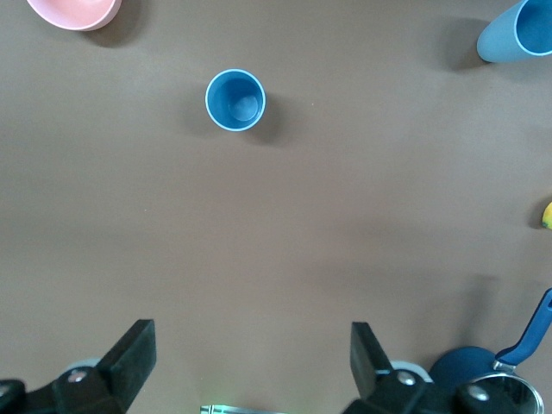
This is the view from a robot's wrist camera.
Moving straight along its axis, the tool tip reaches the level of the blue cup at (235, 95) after 39 cm.
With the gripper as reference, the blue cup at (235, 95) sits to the left.
